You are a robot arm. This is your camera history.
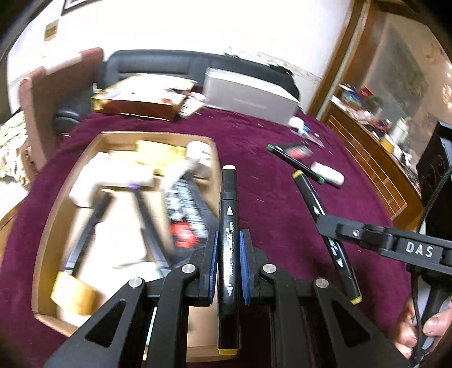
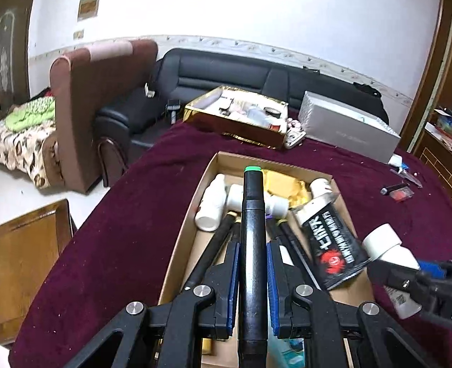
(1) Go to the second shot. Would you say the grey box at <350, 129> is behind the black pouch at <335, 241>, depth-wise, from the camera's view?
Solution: yes
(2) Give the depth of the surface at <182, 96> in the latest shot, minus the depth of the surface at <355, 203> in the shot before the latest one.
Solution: 107.7 cm
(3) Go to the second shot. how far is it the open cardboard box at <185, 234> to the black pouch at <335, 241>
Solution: 16.6 cm
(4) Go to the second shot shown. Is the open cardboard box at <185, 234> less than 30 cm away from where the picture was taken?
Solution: yes
